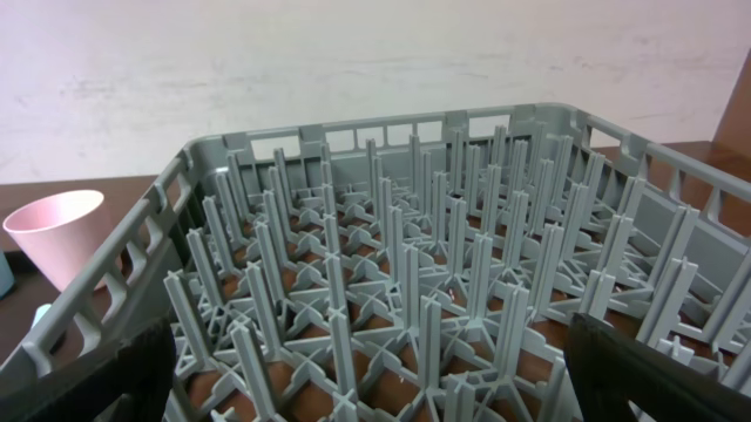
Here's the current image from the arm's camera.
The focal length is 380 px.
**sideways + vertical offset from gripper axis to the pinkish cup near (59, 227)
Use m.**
To center the pinkish cup near (59, 227) on the tool axis, the gripper moves 0.272 m left and 0.079 m down.

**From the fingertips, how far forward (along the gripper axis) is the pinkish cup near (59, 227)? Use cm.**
The approach depth from the fingertips to the pinkish cup near (59, 227) is about 21.6 cm.

